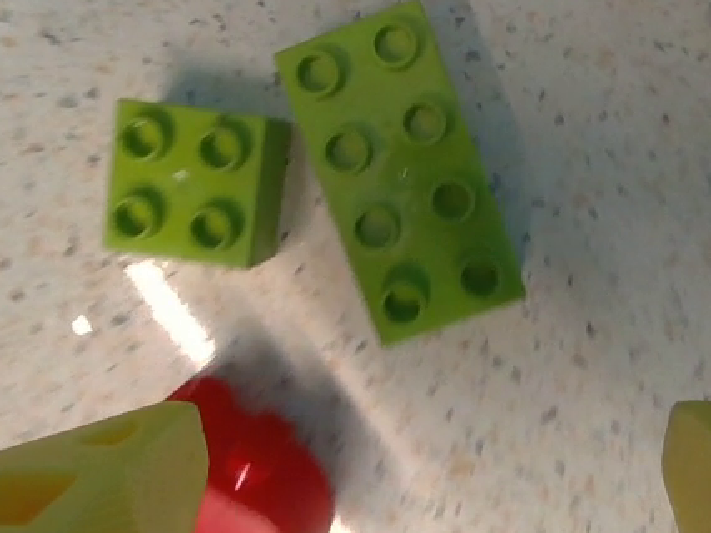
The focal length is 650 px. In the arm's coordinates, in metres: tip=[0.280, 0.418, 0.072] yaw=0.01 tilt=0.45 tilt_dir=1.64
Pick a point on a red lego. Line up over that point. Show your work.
Red lego: pixel (247, 485)
Going straight down, the gripper lands at: (439, 339)
Error right in the image ≈ -0.037 m
Error up in the image ≈ -0.022 m
Image right, in the arm's axes = (cos(yaw), sin(yaw)) = (cos(0.01), sin(0.01)) = (1.000, 0.010)
Image up, in the arm's axes = (-sin(yaw), cos(yaw)) = (-0.010, 1.000)
Move = error right · image right + error up · image up = -0.037 · (1.000, 0.010) + (-0.022) · (-0.010, 1.000) = (-0.037, -0.022) m
Target = tip + move = (0.280, 0.418) + (-0.037, -0.022) = (0.243, 0.396) m
Distance to move = √((-0.037)² + (-0.022)²) = 0.043 m
Lined up to begin with (within 0.02 m)? 0.043 ≥ 0.02, so no
